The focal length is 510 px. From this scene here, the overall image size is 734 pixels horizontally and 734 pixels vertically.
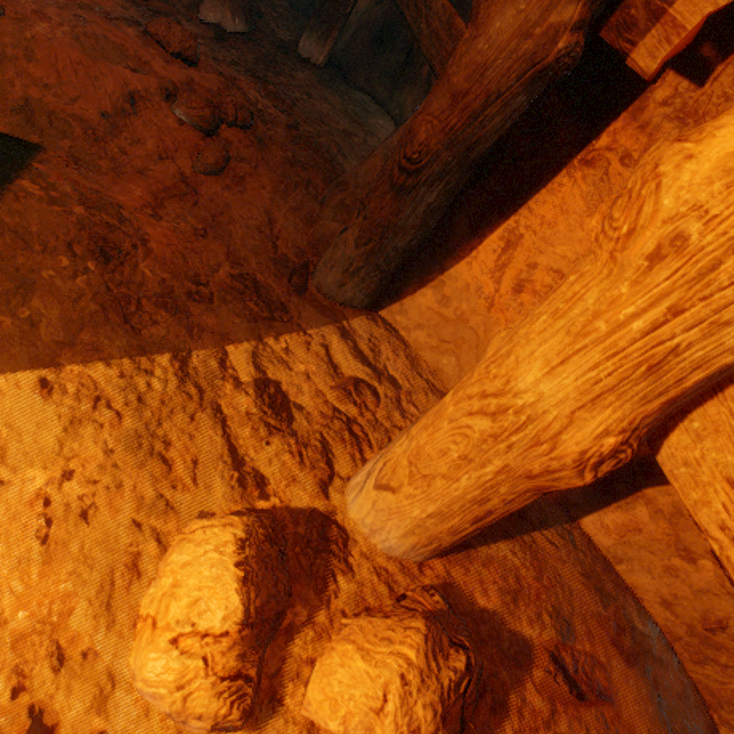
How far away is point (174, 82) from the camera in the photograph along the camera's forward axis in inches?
95.4

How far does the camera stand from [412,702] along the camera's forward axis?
116cm

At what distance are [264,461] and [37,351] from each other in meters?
0.71

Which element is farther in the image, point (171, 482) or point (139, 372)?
point (139, 372)

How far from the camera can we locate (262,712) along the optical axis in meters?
1.21

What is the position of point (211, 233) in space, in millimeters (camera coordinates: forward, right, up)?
(2165, -678, 588)

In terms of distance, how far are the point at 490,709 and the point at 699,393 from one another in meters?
0.98

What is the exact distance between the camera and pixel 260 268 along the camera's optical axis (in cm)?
219

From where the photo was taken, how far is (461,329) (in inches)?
87.2

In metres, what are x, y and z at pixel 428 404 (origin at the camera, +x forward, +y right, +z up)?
(2.15, 0.25, -0.14)

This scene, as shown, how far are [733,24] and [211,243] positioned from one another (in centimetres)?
200

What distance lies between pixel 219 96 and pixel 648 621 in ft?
9.83

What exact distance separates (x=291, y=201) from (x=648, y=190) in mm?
1966

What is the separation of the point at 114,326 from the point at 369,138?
104 inches

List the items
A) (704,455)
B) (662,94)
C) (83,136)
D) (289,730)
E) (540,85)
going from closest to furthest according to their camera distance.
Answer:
(704,455)
(289,730)
(540,85)
(662,94)
(83,136)

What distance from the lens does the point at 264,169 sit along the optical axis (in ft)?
8.40

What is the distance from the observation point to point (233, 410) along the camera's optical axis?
1706mm

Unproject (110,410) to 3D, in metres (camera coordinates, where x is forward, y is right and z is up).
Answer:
(1.41, -0.70, -0.11)

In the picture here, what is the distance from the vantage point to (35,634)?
1085mm

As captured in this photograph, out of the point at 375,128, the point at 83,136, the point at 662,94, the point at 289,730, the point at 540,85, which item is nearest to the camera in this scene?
the point at 289,730

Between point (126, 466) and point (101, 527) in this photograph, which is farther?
point (126, 466)

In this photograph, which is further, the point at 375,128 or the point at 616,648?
the point at 375,128

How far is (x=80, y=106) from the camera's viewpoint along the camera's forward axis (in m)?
2.05
